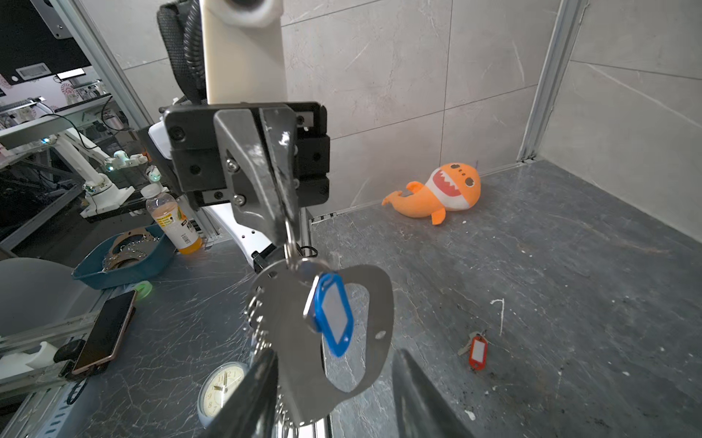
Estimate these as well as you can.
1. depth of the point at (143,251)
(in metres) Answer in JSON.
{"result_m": 0.699}
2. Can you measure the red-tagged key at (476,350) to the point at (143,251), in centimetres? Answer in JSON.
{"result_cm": 83.4}
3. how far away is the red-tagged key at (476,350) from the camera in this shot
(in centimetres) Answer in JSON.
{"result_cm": 38.5}
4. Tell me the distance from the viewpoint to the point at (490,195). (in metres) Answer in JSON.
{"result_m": 0.646}
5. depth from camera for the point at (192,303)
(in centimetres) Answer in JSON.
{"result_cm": 57.4}
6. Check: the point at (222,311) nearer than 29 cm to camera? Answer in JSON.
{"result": false}
